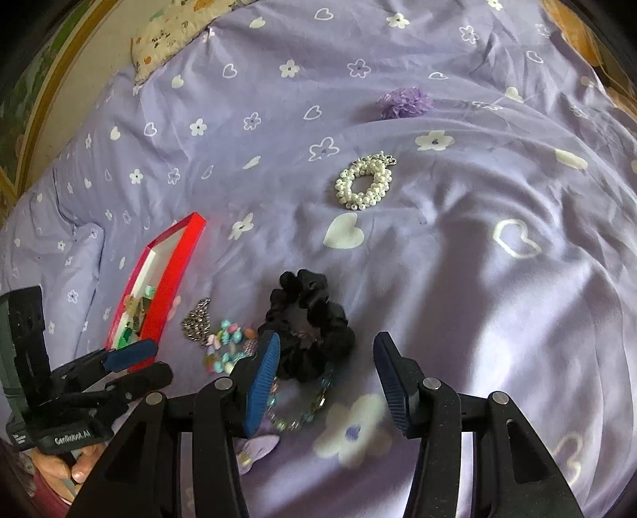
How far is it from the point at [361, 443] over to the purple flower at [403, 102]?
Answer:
approx. 346 mm
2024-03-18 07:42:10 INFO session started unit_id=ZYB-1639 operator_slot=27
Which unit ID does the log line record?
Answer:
The log line records the unit ID ZYB-1639.
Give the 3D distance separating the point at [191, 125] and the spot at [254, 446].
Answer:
approx. 608 mm
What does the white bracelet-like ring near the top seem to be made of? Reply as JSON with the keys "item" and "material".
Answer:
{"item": "white bracelet-like ring", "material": "pearl-like beads"}
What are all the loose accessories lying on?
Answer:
They are lying on a lilac bedsheet printed with hearts and flowers.
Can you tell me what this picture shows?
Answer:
Black gripper jaws reach over a patterned purple sheet scattered with hair accessories, beaded jewellery and an open red box, while a hand holds another gripper at the left.
